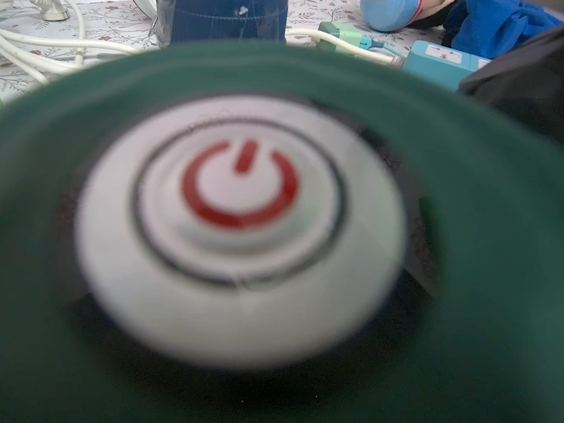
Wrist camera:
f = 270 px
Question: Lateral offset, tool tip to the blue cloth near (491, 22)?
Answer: 27.8 centimetres to the right.

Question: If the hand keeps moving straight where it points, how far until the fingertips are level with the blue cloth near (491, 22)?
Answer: 28.8 centimetres.

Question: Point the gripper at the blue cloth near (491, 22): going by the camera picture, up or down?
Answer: Up.

